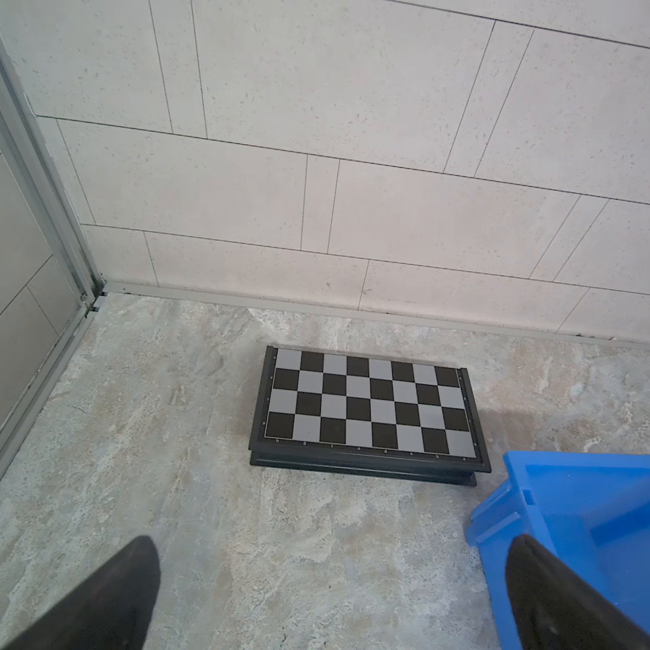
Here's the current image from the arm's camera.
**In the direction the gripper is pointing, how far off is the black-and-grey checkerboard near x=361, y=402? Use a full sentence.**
The approach-axis offset between the TCP and the black-and-grey checkerboard near x=361, y=402 is 26.0cm.

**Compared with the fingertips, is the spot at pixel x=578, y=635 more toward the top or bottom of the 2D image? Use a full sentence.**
The spot at pixel x=578, y=635 is closer to the bottom edge than the fingertips.

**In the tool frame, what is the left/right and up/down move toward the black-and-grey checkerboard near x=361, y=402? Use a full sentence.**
To line the gripper up with the black-and-grey checkerboard near x=361, y=402 in its own frame, it should move 2.6cm right and 15.3cm down.

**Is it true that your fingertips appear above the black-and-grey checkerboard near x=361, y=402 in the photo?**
No.

